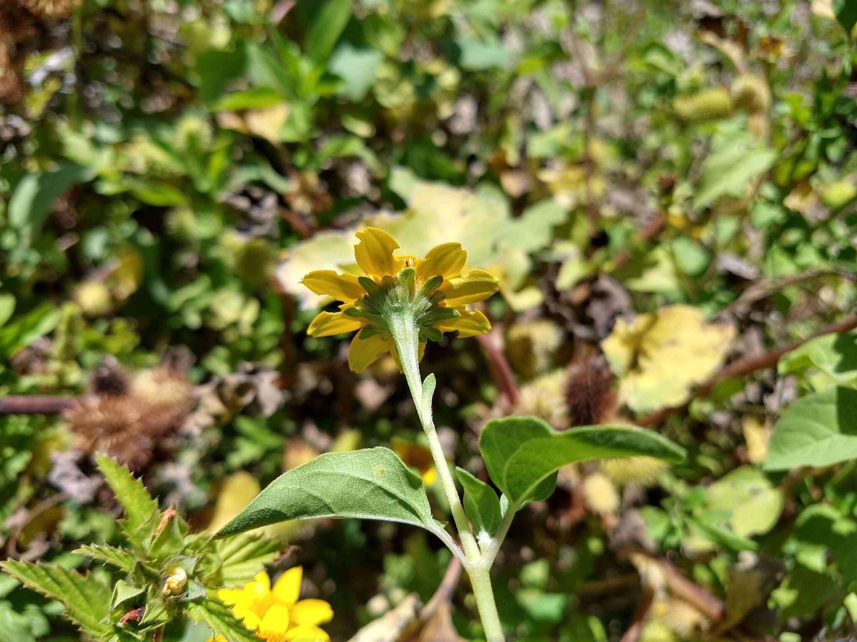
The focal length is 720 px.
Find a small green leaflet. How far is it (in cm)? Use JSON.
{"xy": [342, 492], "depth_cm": 11.4}
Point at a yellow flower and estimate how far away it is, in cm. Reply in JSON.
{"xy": [400, 296], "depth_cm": 13.7}
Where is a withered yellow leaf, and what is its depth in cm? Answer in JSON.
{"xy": [665, 355], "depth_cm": 20.2}
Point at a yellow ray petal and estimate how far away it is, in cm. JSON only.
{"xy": [333, 285], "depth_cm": 13.8}
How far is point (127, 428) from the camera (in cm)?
20.0
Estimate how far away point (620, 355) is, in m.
0.207
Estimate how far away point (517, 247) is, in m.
0.233
